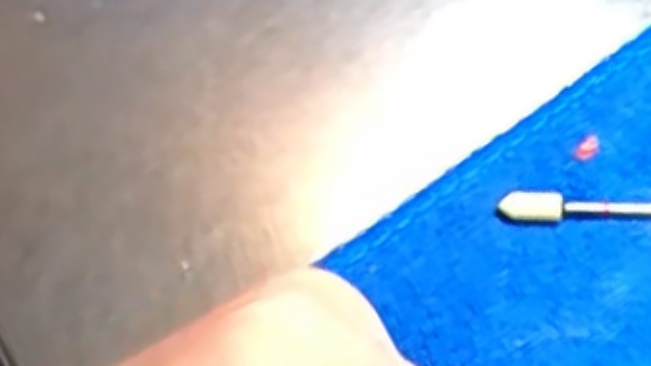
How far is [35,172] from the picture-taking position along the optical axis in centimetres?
24.3

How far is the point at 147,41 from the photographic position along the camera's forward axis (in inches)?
9.96

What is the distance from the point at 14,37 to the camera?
10.27 inches

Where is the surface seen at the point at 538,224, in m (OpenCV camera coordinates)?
(0.037, 0.007, 0.206)

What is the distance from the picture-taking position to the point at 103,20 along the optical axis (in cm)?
25.8

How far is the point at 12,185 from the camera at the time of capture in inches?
9.55

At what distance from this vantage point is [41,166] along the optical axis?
0.24 meters

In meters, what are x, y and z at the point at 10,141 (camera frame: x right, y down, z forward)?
(-0.062, -0.008, 0.246)

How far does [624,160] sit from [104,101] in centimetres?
10.5

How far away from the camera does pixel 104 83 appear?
249 mm

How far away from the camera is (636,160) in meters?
0.21

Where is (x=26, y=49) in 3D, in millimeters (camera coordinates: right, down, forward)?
(-62, -28, 259)

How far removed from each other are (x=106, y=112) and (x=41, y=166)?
0.65 inches

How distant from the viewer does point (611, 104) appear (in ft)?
0.71
